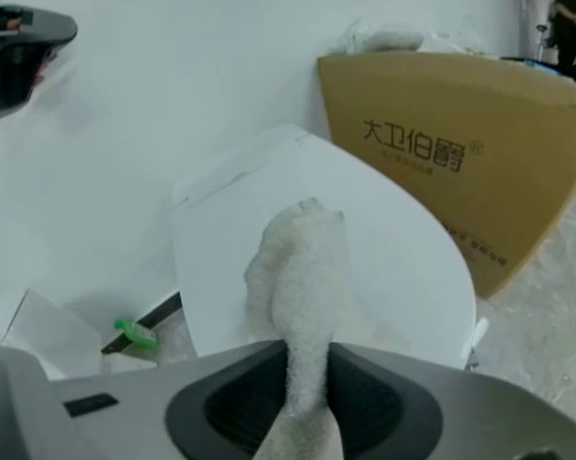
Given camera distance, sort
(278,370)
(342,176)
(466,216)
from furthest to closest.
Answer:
(466,216) > (342,176) > (278,370)

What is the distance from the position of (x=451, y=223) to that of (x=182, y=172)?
2.900ft

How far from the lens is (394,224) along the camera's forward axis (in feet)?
0.83

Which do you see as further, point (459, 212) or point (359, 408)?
point (459, 212)

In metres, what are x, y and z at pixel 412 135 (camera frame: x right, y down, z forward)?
(0.336, -0.265, 0.463)

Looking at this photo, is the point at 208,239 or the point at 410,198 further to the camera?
the point at 208,239

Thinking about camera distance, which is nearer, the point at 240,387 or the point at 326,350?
the point at 240,387

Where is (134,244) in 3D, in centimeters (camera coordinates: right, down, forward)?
(-59.2, 5.0, 67.5)

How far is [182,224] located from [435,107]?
64.2 cm

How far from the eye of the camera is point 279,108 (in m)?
0.68

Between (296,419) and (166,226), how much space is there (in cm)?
78.9

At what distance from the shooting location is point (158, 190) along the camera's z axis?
2.083 ft

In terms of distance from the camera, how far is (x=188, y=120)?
0.57 meters

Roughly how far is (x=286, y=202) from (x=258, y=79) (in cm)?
52.3

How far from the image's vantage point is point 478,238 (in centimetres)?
42.2

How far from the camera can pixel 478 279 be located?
18.66 inches

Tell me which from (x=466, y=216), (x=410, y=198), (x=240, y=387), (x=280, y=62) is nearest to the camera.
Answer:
(x=240, y=387)

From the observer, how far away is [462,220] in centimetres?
45.1

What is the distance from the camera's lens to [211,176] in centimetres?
52.1

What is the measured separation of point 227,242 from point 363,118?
23.04 inches

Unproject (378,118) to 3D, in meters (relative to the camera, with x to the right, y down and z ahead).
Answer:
(0.271, -0.350, 0.540)

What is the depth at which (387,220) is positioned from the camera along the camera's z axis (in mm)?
263

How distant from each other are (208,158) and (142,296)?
0.68m
